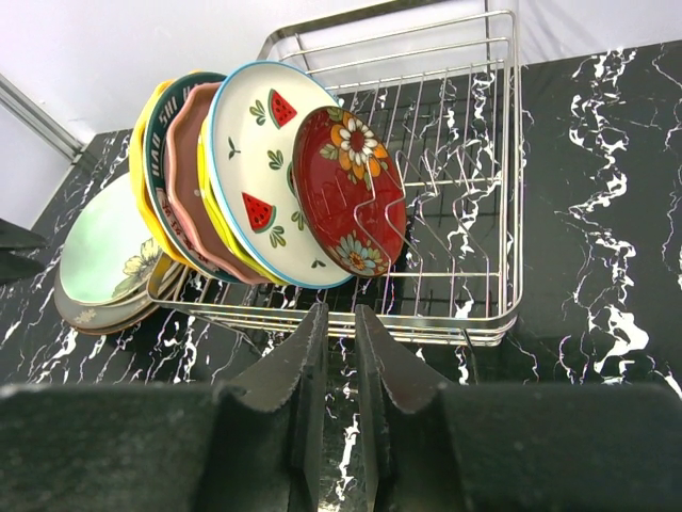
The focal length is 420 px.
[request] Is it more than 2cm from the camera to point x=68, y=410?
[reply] yes
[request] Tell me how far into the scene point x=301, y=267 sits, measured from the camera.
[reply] 36.0cm
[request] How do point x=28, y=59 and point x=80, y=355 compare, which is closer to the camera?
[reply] point x=80, y=355
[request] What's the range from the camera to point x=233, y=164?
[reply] 32.6cm
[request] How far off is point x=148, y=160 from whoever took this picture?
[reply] 32.2cm
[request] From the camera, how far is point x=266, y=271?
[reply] 34.4cm
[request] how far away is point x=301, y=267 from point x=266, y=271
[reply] 3.1cm
